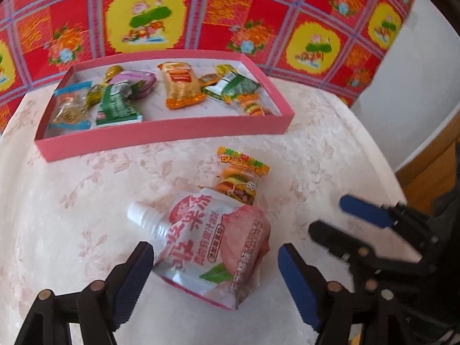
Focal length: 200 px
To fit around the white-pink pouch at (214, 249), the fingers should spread 6 centimeters.
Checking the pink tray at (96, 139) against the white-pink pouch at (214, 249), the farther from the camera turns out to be the pink tray.
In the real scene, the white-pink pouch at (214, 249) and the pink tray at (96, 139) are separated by 14 centimeters, point to point.
